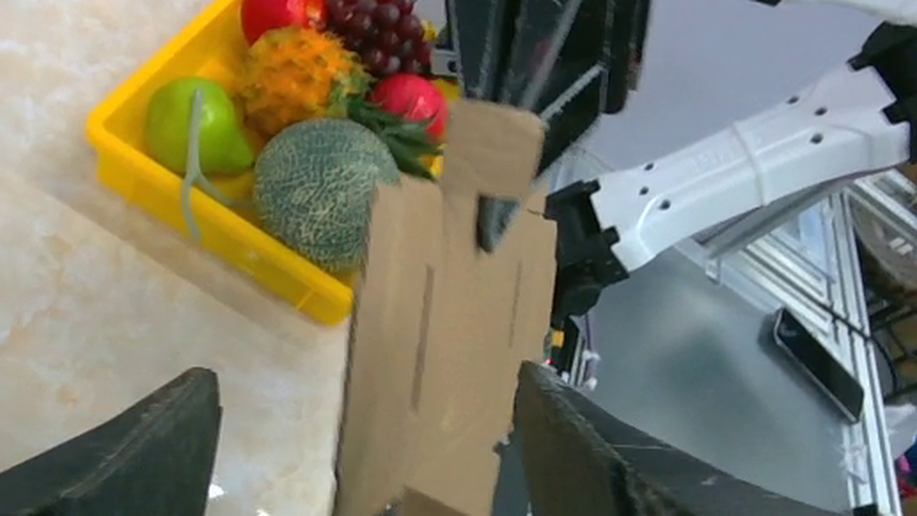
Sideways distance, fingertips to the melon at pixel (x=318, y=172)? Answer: Estimate: 0.033 m left.
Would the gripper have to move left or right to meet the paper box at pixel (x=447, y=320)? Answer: The paper box at pixel (x=447, y=320)? right.
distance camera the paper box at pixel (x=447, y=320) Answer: It's 0.199 m away.
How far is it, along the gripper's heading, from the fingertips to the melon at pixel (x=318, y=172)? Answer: 0.289 m in the pointing direction.
